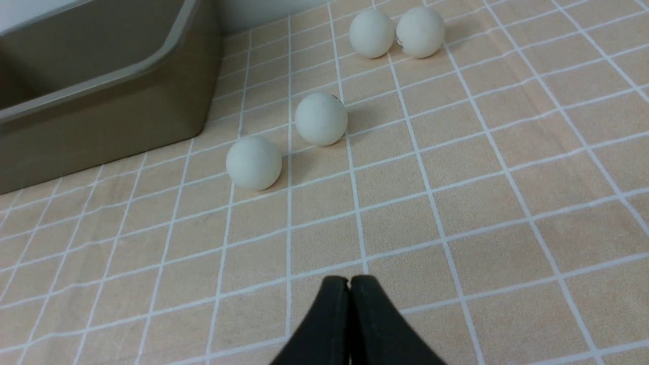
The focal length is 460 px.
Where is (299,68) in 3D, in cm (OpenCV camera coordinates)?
(-3.4, -11.9, 44.8)

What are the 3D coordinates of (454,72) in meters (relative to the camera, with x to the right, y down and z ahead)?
(0.095, -0.094, 0.366)

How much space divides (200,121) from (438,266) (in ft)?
0.876

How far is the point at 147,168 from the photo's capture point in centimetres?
41.4

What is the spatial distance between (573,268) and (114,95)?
33.9 centimetres

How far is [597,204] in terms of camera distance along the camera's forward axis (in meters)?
0.247

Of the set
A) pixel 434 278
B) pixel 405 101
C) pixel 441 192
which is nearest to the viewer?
pixel 434 278

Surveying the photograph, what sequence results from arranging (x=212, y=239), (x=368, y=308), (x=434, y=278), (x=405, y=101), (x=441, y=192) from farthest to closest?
(x=405, y=101) → (x=212, y=239) → (x=441, y=192) → (x=434, y=278) → (x=368, y=308)

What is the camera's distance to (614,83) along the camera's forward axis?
30.2 cm

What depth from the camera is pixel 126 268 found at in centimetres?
33.4

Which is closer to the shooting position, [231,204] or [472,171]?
[472,171]

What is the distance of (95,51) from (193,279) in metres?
0.383

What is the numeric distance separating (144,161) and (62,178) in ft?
0.313

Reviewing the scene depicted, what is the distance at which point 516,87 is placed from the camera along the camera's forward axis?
1.083ft

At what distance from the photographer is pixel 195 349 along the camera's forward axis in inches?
10.55

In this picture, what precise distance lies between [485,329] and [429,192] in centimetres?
9.6

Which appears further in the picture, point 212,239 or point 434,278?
point 212,239

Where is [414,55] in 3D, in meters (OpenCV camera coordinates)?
(0.067, -0.113, 0.384)

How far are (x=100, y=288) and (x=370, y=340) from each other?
0.303 m

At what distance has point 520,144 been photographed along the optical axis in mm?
293

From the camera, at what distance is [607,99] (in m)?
0.295

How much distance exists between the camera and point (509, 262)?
24.1 cm

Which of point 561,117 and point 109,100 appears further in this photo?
point 109,100
